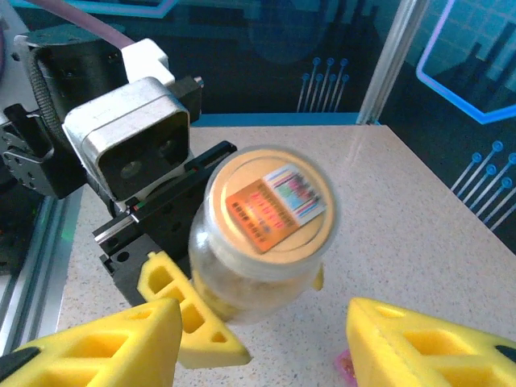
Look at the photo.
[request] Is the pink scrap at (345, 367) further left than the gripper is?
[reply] nope
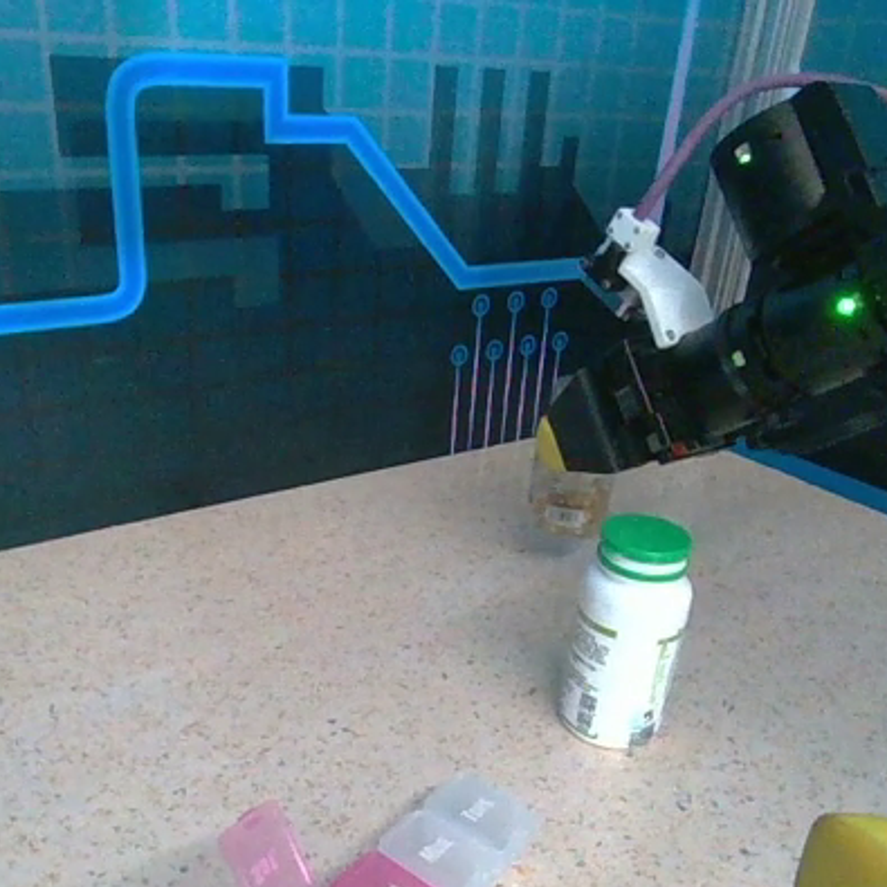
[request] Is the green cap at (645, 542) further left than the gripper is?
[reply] nope
